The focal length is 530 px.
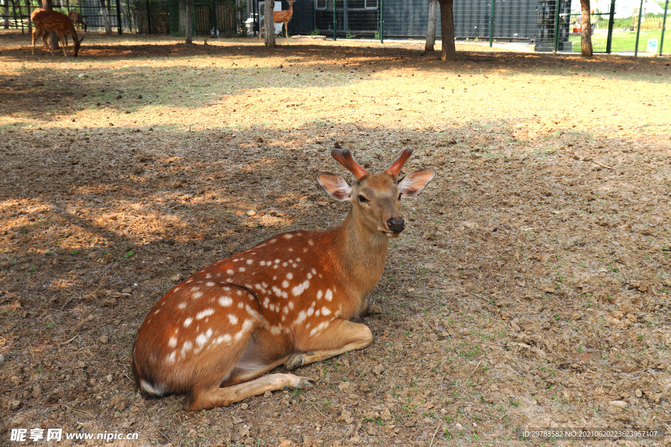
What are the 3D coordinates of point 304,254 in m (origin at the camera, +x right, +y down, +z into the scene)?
(-0.21, 0.21, 3.57)

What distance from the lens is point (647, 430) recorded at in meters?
2.89

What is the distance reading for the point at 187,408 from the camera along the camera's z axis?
2949 millimetres

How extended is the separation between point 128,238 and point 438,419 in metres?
3.11

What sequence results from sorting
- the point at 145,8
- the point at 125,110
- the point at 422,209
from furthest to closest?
1. the point at 145,8
2. the point at 125,110
3. the point at 422,209

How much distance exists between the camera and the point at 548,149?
638 cm

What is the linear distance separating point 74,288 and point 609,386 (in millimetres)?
3752

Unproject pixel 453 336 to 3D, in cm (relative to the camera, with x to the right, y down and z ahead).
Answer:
(81, 77, 360)

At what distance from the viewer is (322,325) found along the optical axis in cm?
337

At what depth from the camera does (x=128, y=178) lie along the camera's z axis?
5.82 meters

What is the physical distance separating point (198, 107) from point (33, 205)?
3.98 meters

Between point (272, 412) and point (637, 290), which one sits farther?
point (637, 290)

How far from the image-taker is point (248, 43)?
760 inches

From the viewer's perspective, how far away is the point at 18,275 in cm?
412

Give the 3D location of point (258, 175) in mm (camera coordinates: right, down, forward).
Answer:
(-862, -535, 5910)

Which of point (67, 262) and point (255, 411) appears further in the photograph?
point (67, 262)

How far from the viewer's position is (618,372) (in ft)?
10.8

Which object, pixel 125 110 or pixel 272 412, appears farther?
pixel 125 110

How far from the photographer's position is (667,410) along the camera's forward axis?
3.02 metres

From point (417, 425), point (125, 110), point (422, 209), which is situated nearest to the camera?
point (417, 425)

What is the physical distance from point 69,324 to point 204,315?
1.28m

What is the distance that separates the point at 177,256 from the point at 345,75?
306 inches

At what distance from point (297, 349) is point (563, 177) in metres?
3.81
